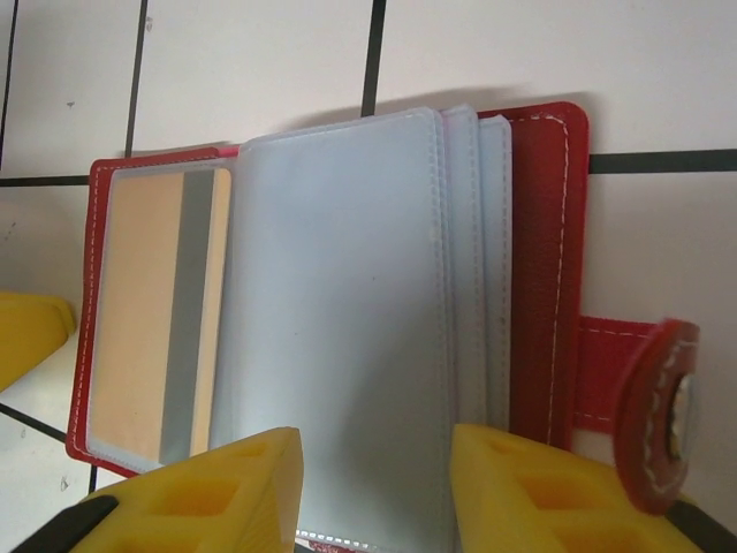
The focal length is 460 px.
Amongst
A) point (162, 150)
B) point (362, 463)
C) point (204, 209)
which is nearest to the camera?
point (362, 463)

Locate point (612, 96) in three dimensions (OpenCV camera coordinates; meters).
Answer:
(0.048, -0.036, 0.089)

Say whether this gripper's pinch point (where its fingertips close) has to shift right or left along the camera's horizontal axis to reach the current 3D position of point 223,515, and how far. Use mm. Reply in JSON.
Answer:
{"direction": "left", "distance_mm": 21}

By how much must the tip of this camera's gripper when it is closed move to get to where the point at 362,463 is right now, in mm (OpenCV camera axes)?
(-3, 5, 6)

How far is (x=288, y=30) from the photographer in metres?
0.130

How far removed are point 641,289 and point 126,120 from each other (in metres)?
0.173

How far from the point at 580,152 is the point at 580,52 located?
0.022 meters

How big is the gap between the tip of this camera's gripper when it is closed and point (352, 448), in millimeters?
10

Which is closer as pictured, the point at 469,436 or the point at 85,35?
the point at 469,436

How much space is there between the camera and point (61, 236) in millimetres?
183

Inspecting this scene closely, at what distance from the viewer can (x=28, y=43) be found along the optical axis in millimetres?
204

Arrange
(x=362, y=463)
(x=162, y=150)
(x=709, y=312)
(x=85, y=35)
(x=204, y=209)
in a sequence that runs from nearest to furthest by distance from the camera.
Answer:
(x=709, y=312)
(x=362, y=463)
(x=204, y=209)
(x=162, y=150)
(x=85, y=35)

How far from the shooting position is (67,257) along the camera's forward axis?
7.09 inches

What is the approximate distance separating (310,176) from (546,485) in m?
0.079

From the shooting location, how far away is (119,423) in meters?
0.143

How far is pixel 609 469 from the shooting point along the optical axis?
69mm

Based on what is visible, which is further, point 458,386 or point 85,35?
point 85,35

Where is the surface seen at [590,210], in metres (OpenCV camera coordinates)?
(0.044, -0.014, 0.089)

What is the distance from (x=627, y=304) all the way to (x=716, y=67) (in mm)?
45

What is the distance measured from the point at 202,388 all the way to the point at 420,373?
0.219 feet

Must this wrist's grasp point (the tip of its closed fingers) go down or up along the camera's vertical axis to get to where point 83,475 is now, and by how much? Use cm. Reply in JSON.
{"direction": "down", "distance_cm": 3.7}

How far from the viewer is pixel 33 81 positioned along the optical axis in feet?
0.657

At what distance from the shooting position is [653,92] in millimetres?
85

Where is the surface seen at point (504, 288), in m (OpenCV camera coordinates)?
(0.027, 0.001, 0.090)

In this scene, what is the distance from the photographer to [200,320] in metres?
0.128

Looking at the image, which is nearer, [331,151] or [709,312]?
[709,312]
